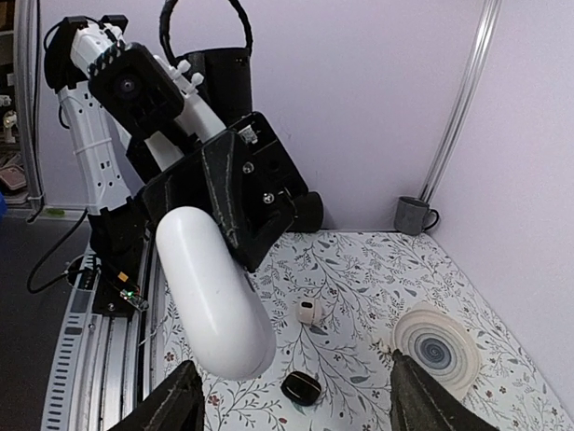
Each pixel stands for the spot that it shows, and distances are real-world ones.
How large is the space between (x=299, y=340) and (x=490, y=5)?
90.2 cm

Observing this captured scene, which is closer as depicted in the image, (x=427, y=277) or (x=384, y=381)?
(x=384, y=381)

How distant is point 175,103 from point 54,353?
0.429 meters

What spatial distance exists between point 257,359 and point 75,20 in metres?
0.428

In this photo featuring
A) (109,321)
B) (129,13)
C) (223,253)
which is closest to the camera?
(223,253)

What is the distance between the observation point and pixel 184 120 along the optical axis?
0.175 metres

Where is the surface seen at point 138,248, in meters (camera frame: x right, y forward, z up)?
(-0.243, 0.479, -0.054)

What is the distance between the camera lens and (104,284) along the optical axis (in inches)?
18.72

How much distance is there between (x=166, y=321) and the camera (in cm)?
46.2

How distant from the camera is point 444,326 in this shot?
54.5cm

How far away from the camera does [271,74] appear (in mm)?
606

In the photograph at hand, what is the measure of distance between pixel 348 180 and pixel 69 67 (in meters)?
0.660

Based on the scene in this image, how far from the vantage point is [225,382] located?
39.7cm

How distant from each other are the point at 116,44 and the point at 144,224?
37.2 centimetres

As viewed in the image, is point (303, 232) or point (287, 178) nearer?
point (287, 178)

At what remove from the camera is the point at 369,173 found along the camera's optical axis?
0.799 meters

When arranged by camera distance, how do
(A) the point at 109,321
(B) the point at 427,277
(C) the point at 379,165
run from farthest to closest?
(C) the point at 379,165 > (B) the point at 427,277 > (A) the point at 109,321

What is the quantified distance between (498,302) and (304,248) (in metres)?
0.487

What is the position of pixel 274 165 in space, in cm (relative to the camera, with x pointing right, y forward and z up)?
(-0.8, 19.0, 3.0)

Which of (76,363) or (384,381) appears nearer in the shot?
(76,363)

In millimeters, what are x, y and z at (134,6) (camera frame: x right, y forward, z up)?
(-285, 455, 387)

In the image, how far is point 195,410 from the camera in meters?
0.086

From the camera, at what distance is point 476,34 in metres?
0.632
